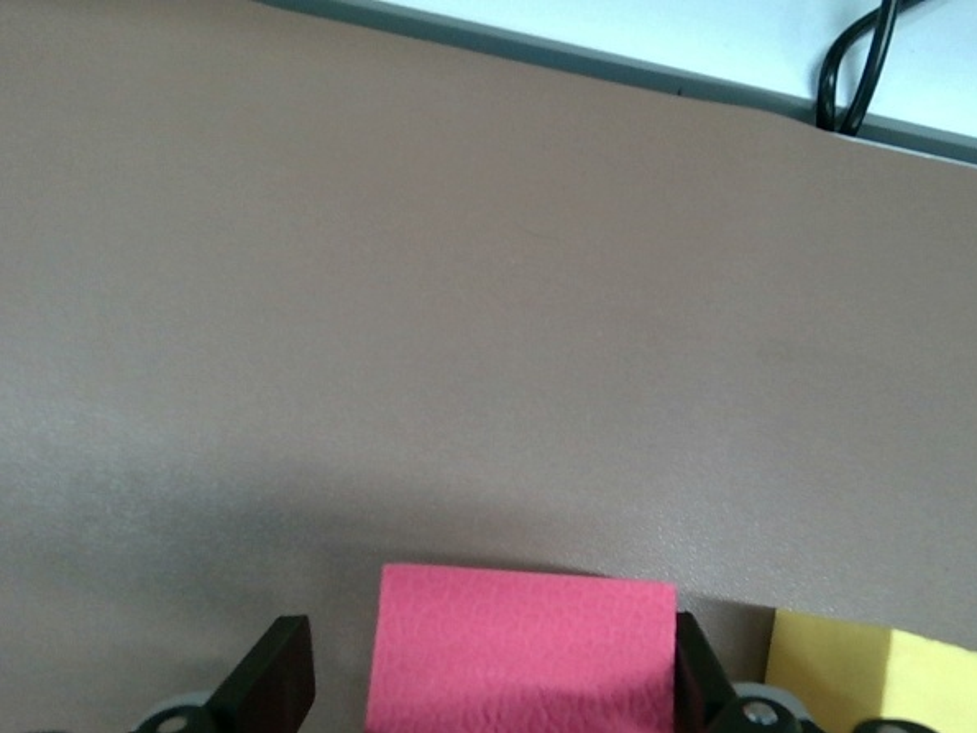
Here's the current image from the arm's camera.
- From the wrist camera view, is the deep pink block on the gripper's left side?
A: Yes
B: No
- B
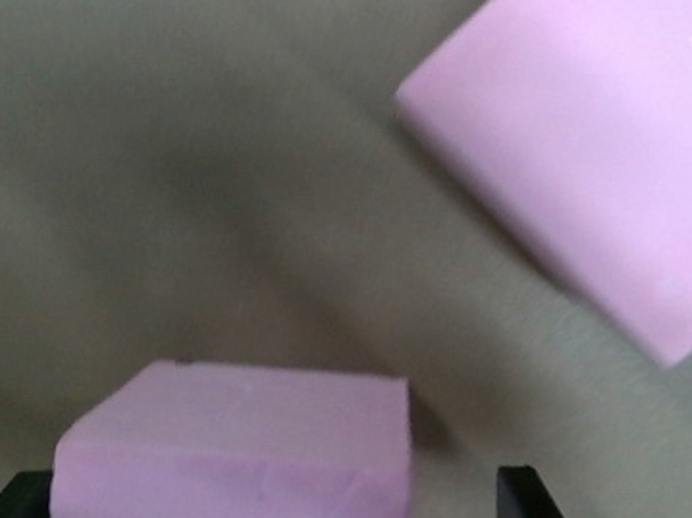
- From the wrist camera view, is the pink block at (667, 108) on the gripper's left side?
A: Yes
B: No
- B
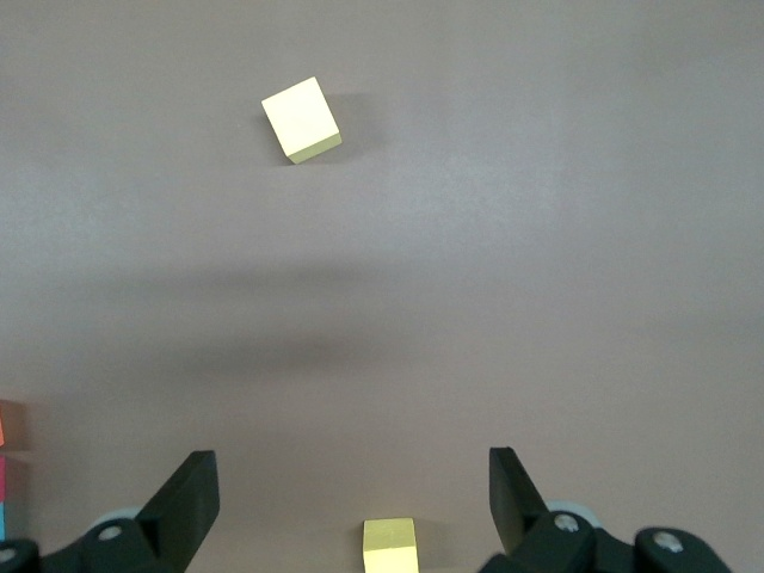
- From the wrist camera view, is the yellow cube at (299, 112) on the gripper's left side?
A: No
B: Yes
- B
